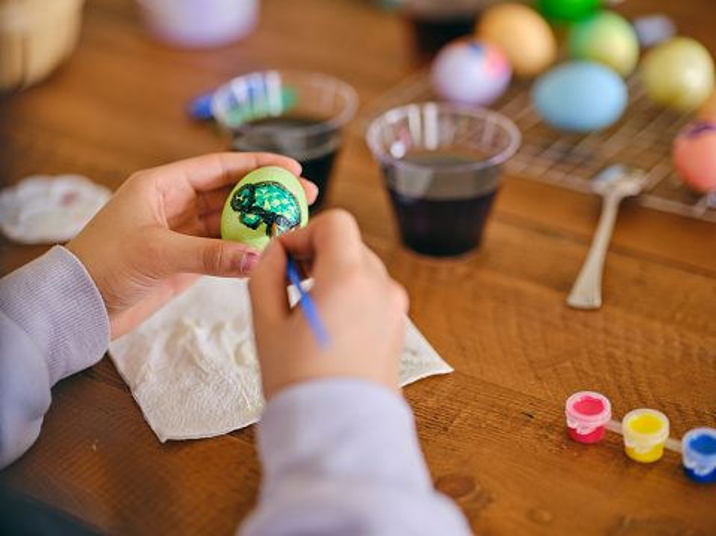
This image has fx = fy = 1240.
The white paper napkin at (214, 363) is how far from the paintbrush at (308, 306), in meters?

About 0.131 meters.

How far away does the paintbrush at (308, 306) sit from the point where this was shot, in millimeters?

About 504 millimeters.

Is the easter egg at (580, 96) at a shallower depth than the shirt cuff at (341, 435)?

No.

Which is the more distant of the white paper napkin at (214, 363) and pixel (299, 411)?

The white paper napkin at (214, 363).

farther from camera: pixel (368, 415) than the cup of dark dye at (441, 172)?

No.

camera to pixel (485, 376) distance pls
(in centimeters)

About 60.8 centimeters.

